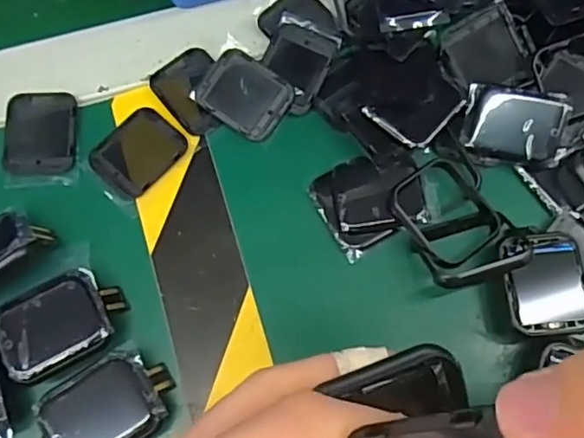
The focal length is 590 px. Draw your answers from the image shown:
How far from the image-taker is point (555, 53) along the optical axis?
27.4 centimetres

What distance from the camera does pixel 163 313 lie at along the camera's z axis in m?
0.26

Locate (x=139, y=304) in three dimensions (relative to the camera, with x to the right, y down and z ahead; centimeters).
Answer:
(-6.6, 3.7, 25.6)

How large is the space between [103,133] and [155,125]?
25 mm

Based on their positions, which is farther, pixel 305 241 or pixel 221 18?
pixel 221 18

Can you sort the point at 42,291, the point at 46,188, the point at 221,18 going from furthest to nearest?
the point at 221,18 → the point at 46,188 → the point at 42,291

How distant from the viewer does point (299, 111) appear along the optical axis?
0.28 m

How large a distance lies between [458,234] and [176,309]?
0.13m

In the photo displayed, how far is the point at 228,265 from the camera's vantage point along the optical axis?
26.1 centimetres

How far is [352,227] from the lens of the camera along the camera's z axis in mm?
258

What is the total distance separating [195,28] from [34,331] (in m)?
0.16

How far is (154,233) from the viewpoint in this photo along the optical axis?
26.6cm

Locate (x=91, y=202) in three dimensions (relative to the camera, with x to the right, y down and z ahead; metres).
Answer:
(-0.091, -0.008, 0.268)

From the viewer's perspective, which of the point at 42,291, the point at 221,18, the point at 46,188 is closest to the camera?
the point at 42,291

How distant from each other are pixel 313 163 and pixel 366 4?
82 millimetres

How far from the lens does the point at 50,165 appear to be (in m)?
0.27

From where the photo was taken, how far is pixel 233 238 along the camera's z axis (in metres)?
0.26

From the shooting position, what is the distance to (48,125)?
279 millimetres

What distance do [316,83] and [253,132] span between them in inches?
1.50

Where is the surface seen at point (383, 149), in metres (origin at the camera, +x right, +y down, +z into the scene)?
(0.041, -0.031, 0.264)

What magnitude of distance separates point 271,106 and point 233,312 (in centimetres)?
9.9

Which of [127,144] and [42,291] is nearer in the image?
[42,291]
